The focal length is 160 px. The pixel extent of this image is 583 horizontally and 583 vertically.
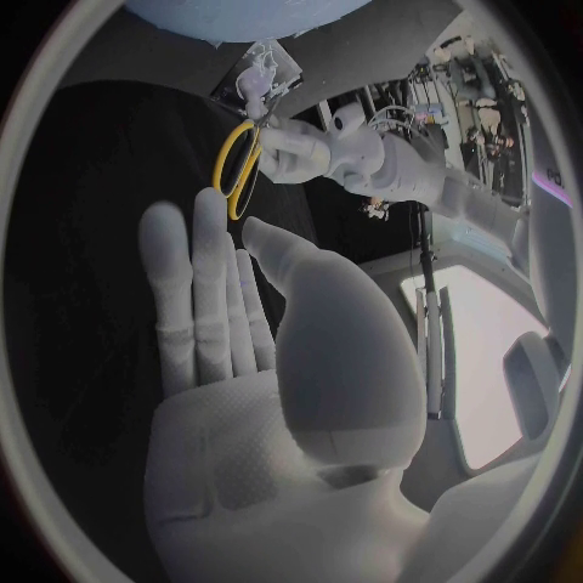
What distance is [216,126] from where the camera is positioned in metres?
0.690

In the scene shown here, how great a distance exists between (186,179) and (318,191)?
237.2 cm

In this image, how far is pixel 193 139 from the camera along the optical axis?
0.545 meters

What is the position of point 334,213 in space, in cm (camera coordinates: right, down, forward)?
(80.5, -104.7, 259.0)

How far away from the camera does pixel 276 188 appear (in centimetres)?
139.2

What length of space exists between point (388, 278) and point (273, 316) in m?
2.067

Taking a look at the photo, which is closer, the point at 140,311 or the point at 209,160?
the point at 140,311

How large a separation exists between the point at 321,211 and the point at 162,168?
2.586 m

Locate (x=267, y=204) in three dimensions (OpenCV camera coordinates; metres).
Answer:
(-0.146, -0.525, 1.183)

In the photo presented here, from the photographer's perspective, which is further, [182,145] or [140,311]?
[182,145]

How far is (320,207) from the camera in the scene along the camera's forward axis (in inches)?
103.50

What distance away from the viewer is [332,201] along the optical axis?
2.487 m

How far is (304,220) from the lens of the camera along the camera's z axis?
86.79 inches

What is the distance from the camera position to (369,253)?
2.703m

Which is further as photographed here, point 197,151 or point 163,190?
point 197,151

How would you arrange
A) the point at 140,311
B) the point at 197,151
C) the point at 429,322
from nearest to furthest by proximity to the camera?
the point at 140,311, the point at 429,322, the point at 197,151

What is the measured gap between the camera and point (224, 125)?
75.5 centimetres

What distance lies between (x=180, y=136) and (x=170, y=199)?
25.9cm

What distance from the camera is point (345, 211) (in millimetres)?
2502

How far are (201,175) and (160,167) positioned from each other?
0.202 m

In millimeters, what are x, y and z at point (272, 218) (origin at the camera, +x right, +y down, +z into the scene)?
(-112, -456, 1239)

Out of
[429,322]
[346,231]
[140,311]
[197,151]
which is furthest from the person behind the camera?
[346,231]

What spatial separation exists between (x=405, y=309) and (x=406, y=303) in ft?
0.281
